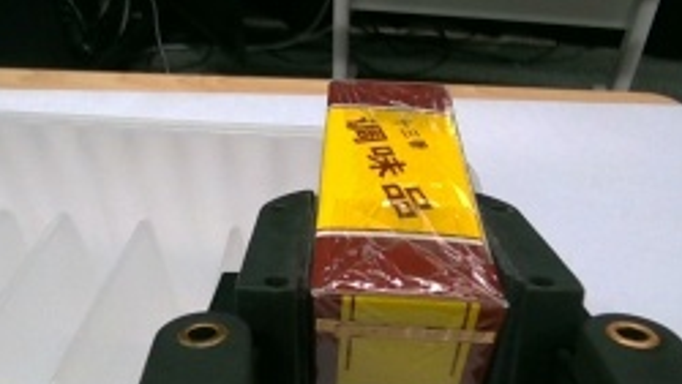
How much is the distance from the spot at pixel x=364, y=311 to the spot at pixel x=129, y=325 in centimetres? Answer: 11.8
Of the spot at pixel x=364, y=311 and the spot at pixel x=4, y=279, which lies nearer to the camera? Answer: spot at pixel x=364, y=311
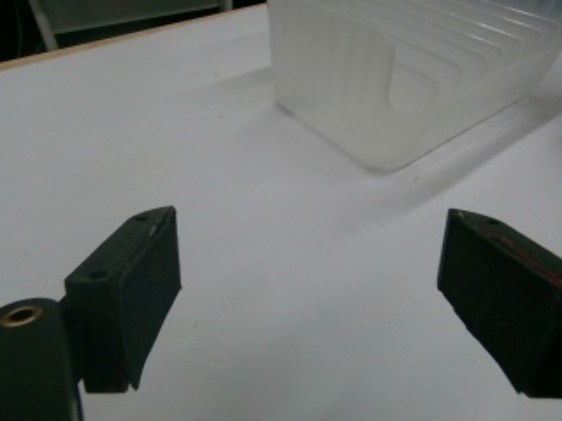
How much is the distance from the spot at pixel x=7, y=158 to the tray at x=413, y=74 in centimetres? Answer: 27.5
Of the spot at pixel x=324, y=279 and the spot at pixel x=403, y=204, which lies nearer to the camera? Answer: spot at pixel x=324, y=279
